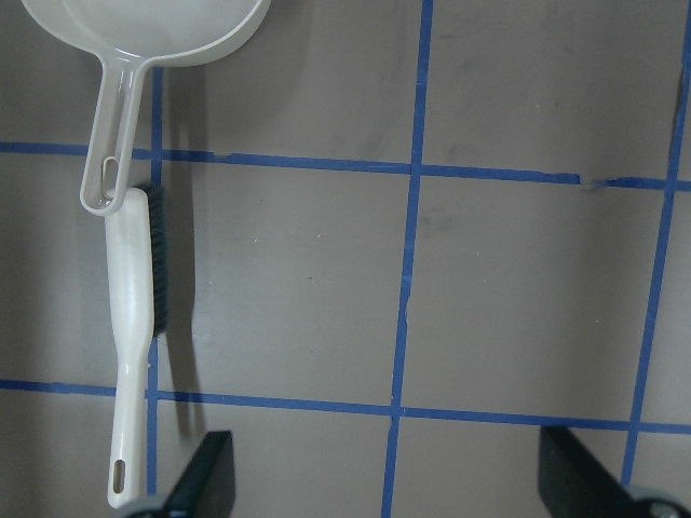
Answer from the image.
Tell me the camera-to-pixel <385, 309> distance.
It's roughly 19.1 inches from the lens.
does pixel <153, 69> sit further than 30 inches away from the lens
No
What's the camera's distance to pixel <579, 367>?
Around 19.3 inches.
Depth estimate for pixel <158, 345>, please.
Somewhere near 19.6 inches.
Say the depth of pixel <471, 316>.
Close to 19.1 inches.
